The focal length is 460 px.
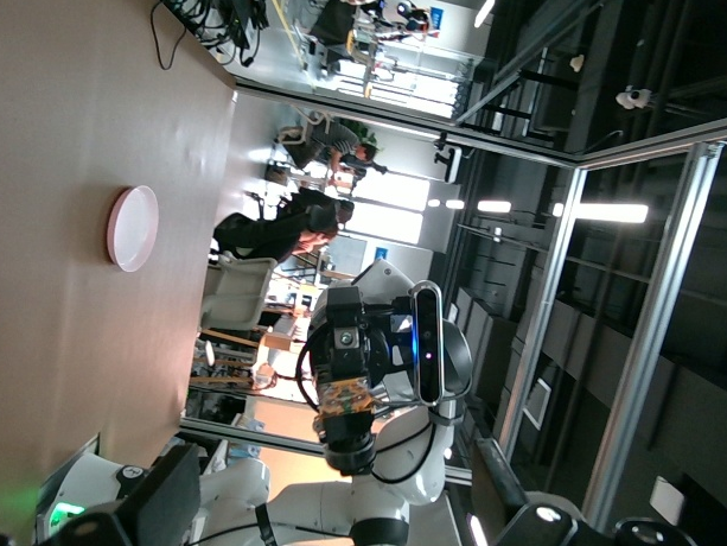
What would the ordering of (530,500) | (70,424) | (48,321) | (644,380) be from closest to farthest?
(530,500)
(48,321)
(70,424)
(644,380)

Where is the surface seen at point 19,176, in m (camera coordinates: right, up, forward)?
(-0.484, 0.136, 0.647)

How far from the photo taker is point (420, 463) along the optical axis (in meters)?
0.726

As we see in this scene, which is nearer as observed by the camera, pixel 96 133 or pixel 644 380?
pixel 96 133

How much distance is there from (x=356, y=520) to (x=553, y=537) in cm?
73.1

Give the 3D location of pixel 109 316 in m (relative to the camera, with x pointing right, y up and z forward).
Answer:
(-0.545, -0.093, 0.985)

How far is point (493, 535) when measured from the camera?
116 mm

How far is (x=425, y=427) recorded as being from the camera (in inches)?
28.94

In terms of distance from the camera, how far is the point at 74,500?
2.951 ft

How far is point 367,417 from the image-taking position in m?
0.515

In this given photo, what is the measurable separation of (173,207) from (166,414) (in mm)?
707

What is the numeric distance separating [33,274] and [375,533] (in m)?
0.667

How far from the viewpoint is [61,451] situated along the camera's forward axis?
2.937 ft

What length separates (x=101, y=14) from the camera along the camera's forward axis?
75.7 centimetres

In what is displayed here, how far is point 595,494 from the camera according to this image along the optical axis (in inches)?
44.34

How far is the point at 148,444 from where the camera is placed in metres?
1.371

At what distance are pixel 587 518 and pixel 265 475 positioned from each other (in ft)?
2.657

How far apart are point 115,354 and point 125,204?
354 millimetres

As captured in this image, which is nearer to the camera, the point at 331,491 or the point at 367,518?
the point at 367,518

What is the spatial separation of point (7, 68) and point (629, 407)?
1339mm

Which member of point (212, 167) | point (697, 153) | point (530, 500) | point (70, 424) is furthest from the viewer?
point (212, 167)

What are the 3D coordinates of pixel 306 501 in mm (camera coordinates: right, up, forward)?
(-103, -415, 830)

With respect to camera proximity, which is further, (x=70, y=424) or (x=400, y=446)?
(x=70, y=424)
